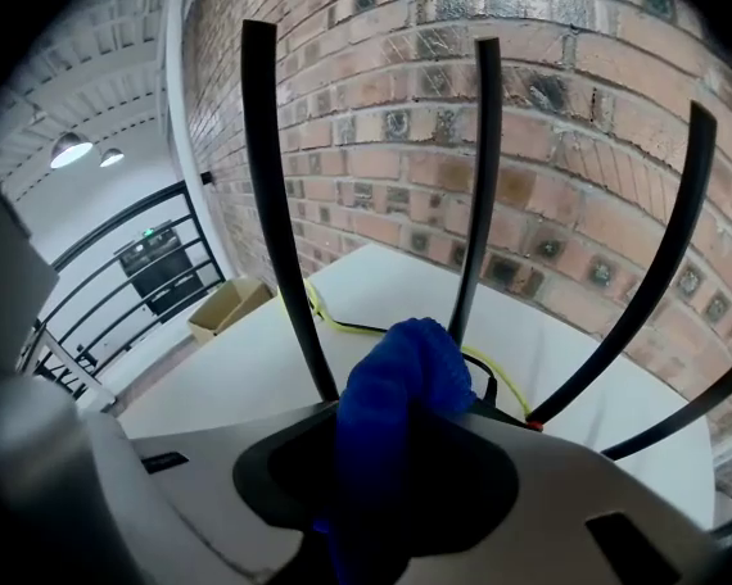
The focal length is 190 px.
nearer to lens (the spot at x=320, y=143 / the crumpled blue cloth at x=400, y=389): the crumpled blue cloth at x=400, y=389
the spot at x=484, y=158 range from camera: 62 millimeters
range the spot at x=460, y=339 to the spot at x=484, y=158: 103 millimeters
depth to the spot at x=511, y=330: 213 millimeters
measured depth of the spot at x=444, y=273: 314 millimeters
